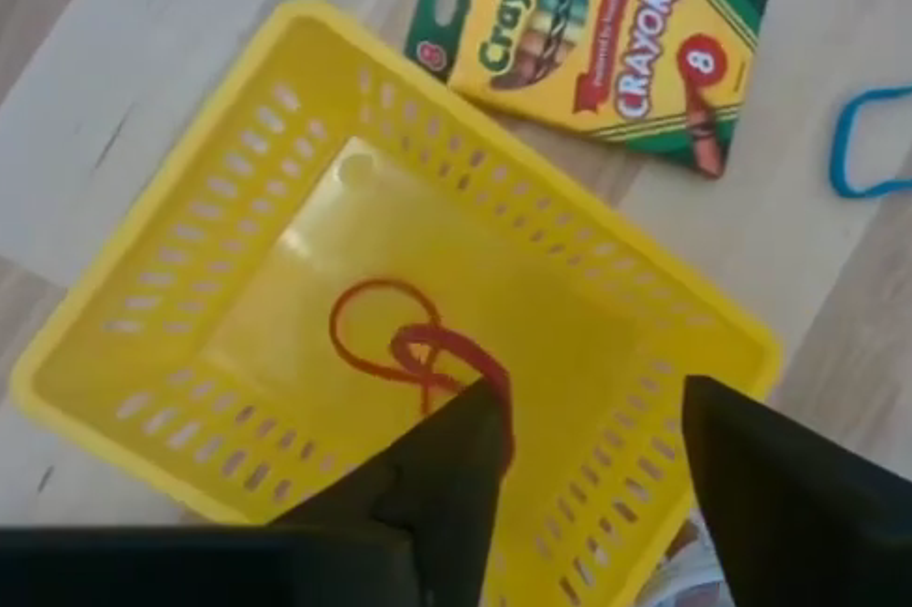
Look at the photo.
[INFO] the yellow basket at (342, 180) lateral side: left
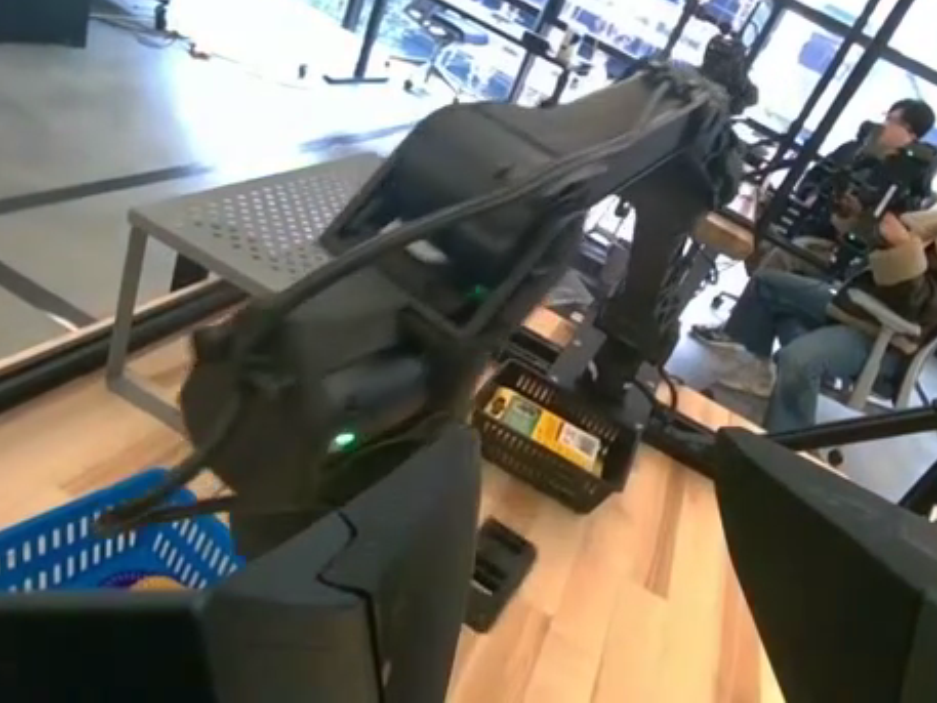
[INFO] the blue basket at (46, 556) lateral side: left
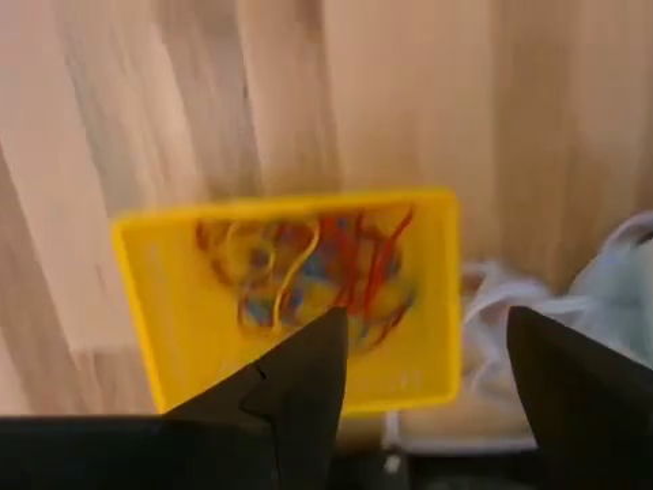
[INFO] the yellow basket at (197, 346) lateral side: left
